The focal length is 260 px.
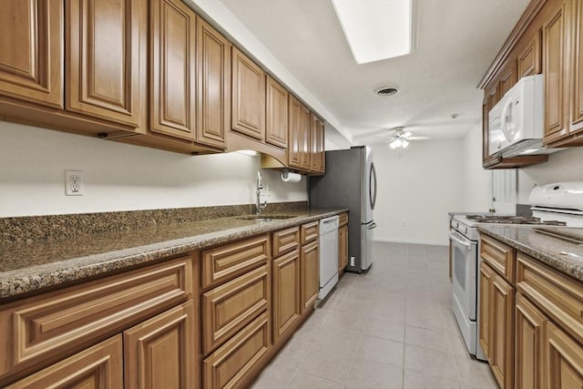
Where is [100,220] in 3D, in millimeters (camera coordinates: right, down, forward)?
(-959, 128, 1321)

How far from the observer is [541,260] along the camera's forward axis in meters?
0.95

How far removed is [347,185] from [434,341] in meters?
2.10

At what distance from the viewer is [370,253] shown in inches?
151

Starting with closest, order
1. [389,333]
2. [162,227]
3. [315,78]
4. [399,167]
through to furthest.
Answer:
[162,227] < [389,333] < [315,78] < [399,167]

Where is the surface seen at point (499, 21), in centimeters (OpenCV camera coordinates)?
(145, -121, 183)

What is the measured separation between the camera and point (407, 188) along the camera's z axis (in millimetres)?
5902

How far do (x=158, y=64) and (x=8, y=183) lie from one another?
31.6 inches

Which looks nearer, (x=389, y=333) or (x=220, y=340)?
(x=220, y=340)

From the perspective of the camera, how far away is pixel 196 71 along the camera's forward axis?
1.53 metres

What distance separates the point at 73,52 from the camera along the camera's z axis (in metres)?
0.97

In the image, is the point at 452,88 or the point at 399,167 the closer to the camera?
the point at 452,88

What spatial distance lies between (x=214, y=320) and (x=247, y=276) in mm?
291

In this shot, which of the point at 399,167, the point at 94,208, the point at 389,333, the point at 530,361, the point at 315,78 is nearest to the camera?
the point at 530,361

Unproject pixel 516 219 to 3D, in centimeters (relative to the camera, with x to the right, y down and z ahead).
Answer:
(178, 19, 207)

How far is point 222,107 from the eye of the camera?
1.73 meters

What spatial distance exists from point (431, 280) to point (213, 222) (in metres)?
2.93

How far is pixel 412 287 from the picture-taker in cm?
309

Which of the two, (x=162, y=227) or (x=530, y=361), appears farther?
(x=162, y=227)

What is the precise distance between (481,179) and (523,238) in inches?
133

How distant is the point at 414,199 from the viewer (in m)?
5.86

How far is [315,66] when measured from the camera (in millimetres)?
2488

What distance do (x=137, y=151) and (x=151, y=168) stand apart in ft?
0.43
